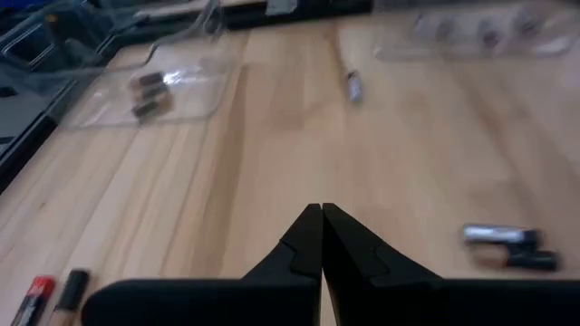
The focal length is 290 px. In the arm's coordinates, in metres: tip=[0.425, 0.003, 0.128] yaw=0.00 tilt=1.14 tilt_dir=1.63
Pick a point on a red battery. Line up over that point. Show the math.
Red battery: pixel (34, 300)
Where the gripper would land: (330, 322)
Gap right in the picture ~ -0.224 m
Gap up in the picture ~ 0.021 m
Picture right, in the arm's axes = (cos(yaw), sin(yaw)) = (cos(0.00), sin(0.00)) = (1.000, 0.000)
Picture up, in the arm's axes = (-sin(yaw), cos(yaw)) = (0.000, 1.000)
Move = gap right * picture right + gap up * picture up = -0.224 * (1.000, 0.000) + 0.021 * (0.000, 1.000) = (-0.224, 0.021) m
Goal = tip + move = (0.425, 0.003) + (-0.224, 0.021) = (0.201, 0.024) m
Distance to move = sqrt((-0.224)**2 + 0.021**2) = 0.225 m
Lined up to begin with (within 0.02 m)? 0.225 >= 0.02, so no
